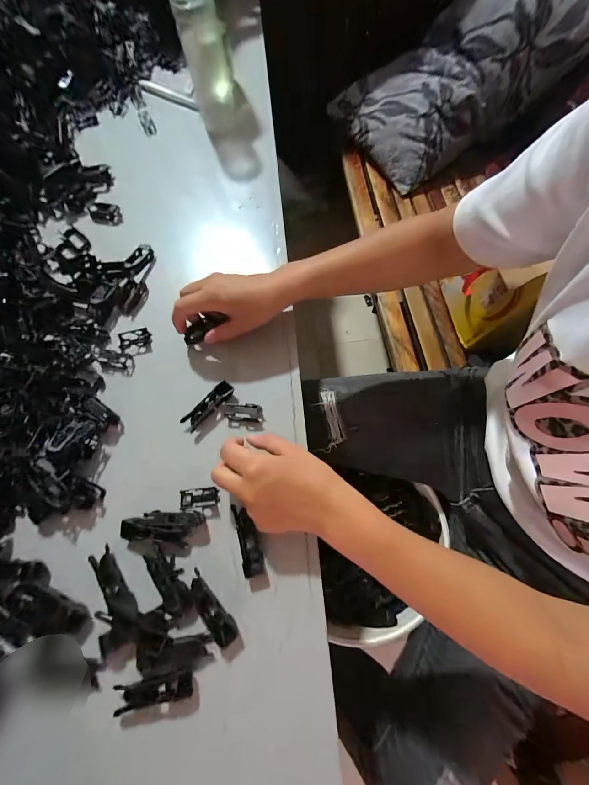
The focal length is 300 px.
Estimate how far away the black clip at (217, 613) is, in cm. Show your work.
Endpoints: (192, 580), (233, 642)
Actual size ≈ 6.8 cm
Size in the image = √((233 - 192)² + (642 - 580)²) = 74 px
Distance from the camera = focal length × actual size / size in the image = 300 × 6.8 / 74 = 27.6 cm
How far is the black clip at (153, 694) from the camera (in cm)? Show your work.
Endpoints: (114, 711), (193, 691)
Actual size ≈ 6.9 cm
Size in the image = √((193 - 114)² + (711 - 691)²) = 81 px
Distance from the camera = focal length × actual size / size in the image = 300 × 6.9 / 81 = 25.6 cm
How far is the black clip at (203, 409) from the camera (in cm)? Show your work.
Endpoints: (189, 428), (233, 386)
Actual size ≈ 6.8 cm
Size in the image = √((233 - 189)² + (428 - 386)²) = 61 px
Distance from the camera = focal length × actual size / size in the image = 300 × 6.8 / 61 = 33.4 cm
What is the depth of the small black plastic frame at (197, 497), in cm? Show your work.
Endpoints: (179, 501), (219, 496)
Actual size ≈ 4.1 cm
Size in the image = √((219 - 179)² + (501 - 496)²) = 40 px
Distance from the camera = focal length × actual size / size in the image = 300 × 4.1 / 40 = 30.8 cm
